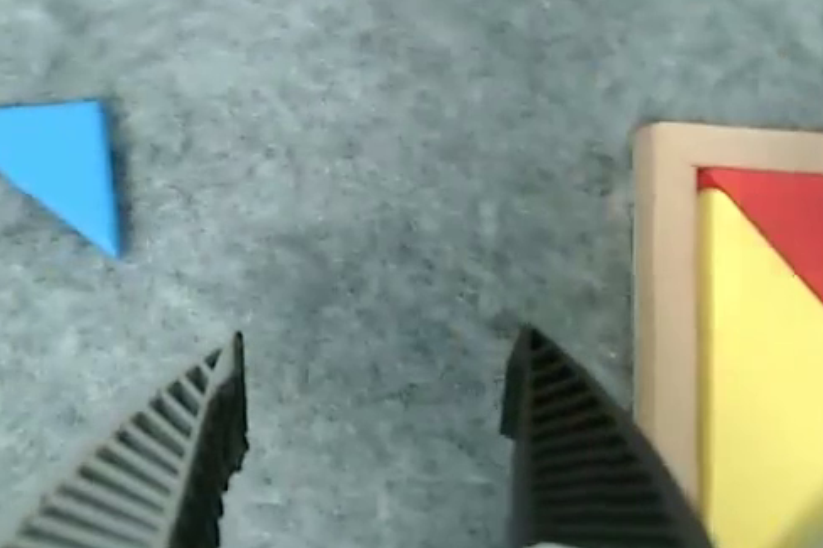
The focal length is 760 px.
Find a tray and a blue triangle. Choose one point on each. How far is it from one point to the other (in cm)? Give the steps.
Tray: at (660, 267), depth ~ 16.0 cm
Blue triangle: at (51, 166), depth ~ 15.2 cm
Difference across the image ~ 12.6 cm
Depth difference = 16.0 - 15.2 = 0.8 cm
Distance = sqrt(difference across the image**2 + depth difference**2) = sqrt(12.6**2 + 0.8**2) = 12.6 cm
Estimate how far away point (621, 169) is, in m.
0.164
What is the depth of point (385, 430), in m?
0.155
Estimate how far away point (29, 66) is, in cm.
16.2
